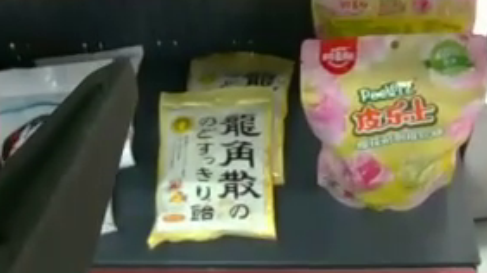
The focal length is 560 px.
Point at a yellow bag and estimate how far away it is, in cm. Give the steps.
Location: (215, 196)
Edge pixels: (158, 168), (270, 166)
Size in the image = sqrt((270 - 158)^2 + (168 - 166)^2) = 112 px
True size ≈ 12.6 cm
Depth = focal length * true size / size in the image = 560 * 12.6 / 112 = 63.0 cm
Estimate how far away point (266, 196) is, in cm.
61.2
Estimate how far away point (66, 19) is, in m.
0.72
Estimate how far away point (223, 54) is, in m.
0.74
